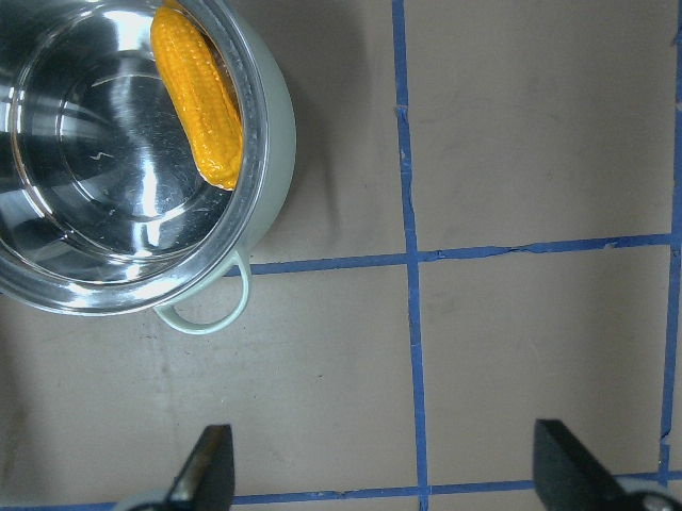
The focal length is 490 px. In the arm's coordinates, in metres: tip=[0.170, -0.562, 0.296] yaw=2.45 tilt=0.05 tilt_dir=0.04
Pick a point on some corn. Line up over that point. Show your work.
Corn: pixel (193, 79)
Where the gripper would land: (369, 278)
Error right in the picture: about -0.120 m
Error up in the picture: about 0.158 m
Picture right, in the arm's axes = (cos(yaw), sin(yaw)) = (cos(2.45), sin(2.45)) = (-0.770, 0.638)
Picture up, in the arm's axes = (-sin(yaw), cos(yaw)) = (-0.638, -0.770)
Move = error right * picture right + error up * picture up = -0.120 * (-0.770, 0.638) + 0.158 * (-0.638, -0.770) = (-0.008, -0.198) m
New position = tip + move = (0.170, -0.562) + (-0.008, -0.198) = (0.162, -0.760) m
Length of the move = sqrt((-0.008)^2 + (-0.198)^2) = 0.198 m
Lined up to begin with (within 0.02 m)? 0.198 >= 0.02, so no
